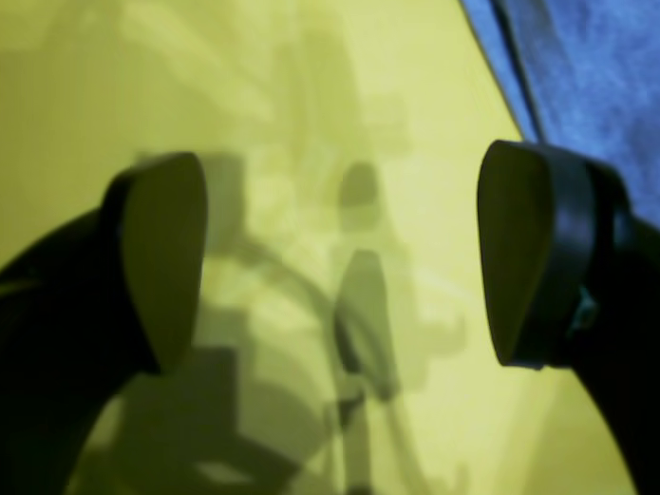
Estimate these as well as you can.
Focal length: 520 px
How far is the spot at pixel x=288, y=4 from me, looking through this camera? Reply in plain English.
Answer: It's 8.7 in away.
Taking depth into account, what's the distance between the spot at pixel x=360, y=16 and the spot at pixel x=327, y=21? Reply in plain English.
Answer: It's about 0.6 in.
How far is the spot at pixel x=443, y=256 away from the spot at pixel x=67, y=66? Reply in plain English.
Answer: That's roughly 6.9 in.
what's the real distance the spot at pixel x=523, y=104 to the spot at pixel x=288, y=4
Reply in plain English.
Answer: Around 4.4 in.
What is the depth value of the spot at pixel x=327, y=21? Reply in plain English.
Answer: I'd estimate 8.7 in.
